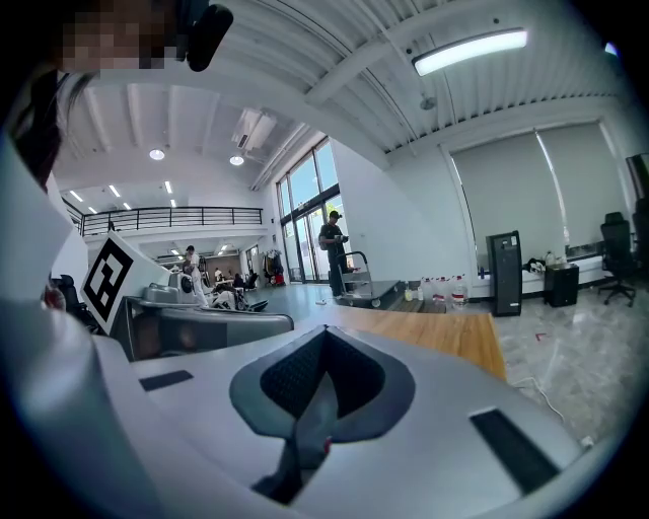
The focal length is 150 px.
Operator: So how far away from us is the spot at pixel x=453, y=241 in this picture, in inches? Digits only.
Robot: 83.1
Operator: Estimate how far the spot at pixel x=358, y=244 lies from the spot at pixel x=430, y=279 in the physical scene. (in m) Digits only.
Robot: 1.681
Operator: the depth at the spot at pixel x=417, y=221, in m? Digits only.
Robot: 2.529
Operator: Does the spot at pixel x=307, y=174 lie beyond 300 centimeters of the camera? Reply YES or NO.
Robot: YES.
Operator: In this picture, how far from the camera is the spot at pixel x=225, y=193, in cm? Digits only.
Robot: 547.7
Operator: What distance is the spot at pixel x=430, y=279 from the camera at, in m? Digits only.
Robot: 2.330
